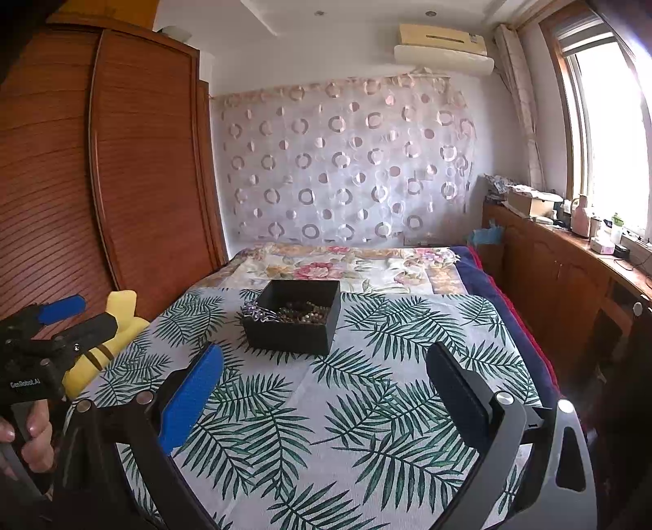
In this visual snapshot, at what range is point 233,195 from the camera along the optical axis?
223.3cm

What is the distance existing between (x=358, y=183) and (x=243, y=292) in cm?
175.1

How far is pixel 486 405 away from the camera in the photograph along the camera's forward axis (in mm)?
60

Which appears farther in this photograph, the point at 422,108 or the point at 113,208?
the point at 422,108

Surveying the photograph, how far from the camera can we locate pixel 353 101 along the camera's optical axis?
172.3 cm

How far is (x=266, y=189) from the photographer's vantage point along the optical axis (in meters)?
2.166

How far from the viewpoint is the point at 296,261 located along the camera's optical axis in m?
1.445

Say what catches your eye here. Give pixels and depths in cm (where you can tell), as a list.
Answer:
- black open box (294,318)
- palm-leaf cloth (346,408): 26.1 cm
- yellow plush toy (110,338)

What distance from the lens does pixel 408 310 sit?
16.68 inches

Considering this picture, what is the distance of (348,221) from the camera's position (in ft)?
7.125

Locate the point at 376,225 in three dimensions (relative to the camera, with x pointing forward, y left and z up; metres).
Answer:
(2.142, -0.451, 0.435)

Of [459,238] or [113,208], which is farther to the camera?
[459,238]

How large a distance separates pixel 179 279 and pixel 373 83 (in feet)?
6.708

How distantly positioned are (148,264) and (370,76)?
2116mm

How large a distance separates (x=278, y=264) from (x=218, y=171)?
4.737 feet

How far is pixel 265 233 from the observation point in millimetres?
2344

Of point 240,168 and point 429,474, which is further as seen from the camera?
point 240,168

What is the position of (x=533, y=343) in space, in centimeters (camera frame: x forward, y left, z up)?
(61.2, -71.3, -23.4)
